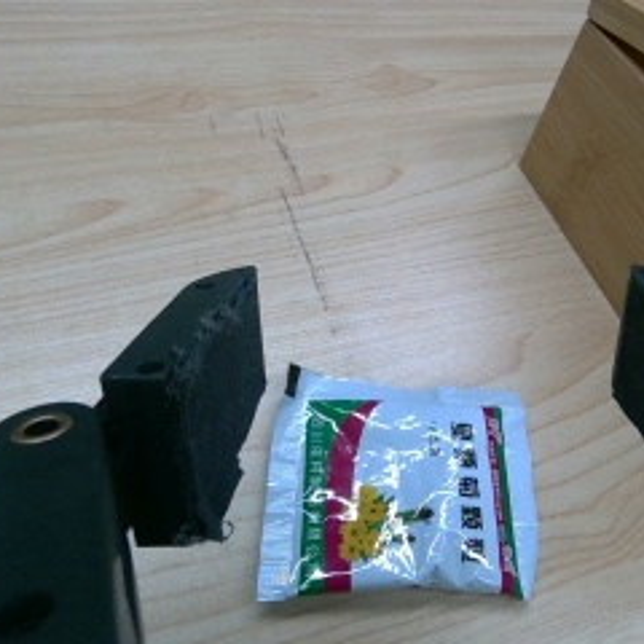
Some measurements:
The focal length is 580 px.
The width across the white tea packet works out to 8 cm.
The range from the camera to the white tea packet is 17 cm.
